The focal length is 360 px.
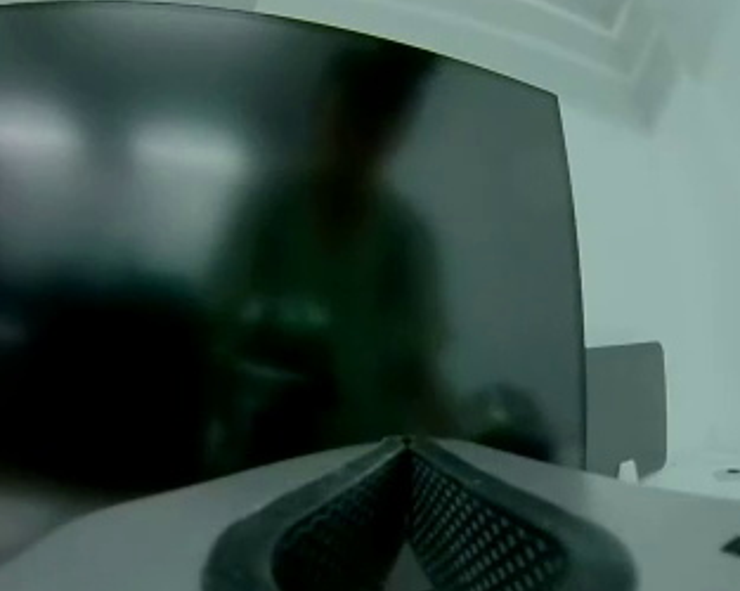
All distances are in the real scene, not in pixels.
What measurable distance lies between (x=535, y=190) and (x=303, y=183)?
0.16m

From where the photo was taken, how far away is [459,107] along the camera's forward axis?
0.21 m

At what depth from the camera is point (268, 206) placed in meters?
0.18

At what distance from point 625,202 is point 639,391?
0.41m

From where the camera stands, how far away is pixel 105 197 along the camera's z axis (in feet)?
0.52

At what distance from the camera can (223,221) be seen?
0.17 metres

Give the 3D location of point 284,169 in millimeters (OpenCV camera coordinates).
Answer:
(-47, -68, 184)

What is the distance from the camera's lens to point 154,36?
0.16m

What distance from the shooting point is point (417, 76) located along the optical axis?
208 millimetres

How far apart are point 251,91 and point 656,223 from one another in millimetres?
875

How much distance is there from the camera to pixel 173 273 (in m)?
0.17

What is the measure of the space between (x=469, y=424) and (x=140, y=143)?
0.24 m

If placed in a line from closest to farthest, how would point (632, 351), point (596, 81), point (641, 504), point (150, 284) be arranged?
1. point (641, 504)
2. point (150, 284)
3. point (632, 351)
4. point (596, 81)

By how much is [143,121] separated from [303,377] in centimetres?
16.2

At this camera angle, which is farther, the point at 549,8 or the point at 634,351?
the point at 549,8

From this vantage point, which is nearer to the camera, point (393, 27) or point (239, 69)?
point (239, 69)

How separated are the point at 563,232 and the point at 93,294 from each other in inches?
11.40

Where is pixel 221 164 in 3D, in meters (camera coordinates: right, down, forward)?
(-0.080, -0.068, 0.175)

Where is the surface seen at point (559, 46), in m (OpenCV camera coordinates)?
(0.475, -0.630, 0.703)

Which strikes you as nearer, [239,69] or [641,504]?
[641,504]

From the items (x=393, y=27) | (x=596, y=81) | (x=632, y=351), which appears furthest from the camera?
(x=596, y=81)

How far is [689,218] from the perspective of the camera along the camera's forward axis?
0.64 metres

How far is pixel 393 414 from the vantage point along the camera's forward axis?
191 mm
